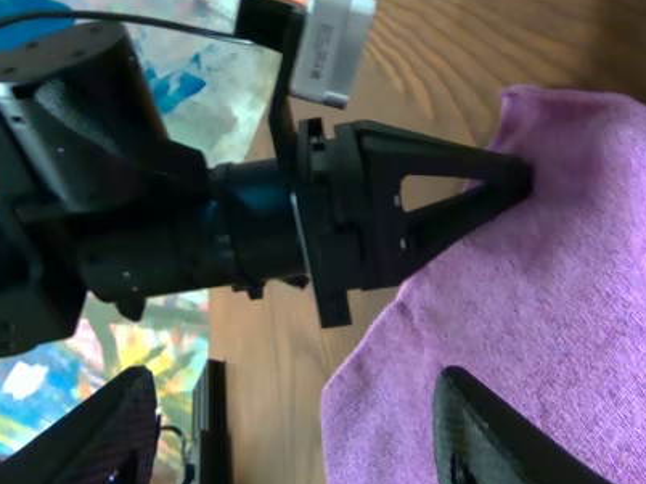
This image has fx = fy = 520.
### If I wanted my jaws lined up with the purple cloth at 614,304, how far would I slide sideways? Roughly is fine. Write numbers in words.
eleven centimetres to the right

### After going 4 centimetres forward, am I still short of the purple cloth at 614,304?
yep

